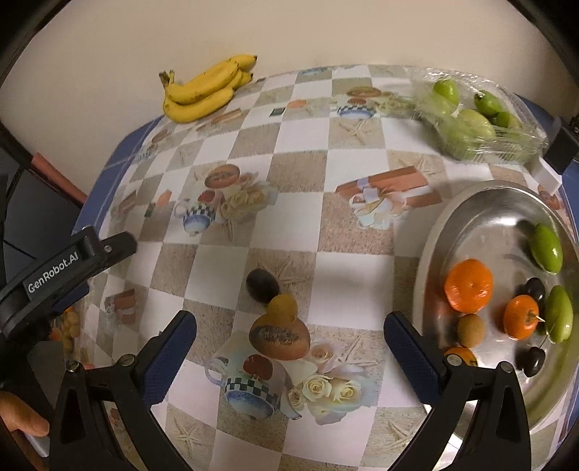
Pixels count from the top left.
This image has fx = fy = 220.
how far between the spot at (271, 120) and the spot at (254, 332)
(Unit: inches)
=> around 11.0 in
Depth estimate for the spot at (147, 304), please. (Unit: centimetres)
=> around 22.9 cm
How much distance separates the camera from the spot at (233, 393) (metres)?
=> around 0.163 m
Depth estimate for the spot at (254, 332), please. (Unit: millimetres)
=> around 182 mm
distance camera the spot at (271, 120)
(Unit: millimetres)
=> around 284 mm
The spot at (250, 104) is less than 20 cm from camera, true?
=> no
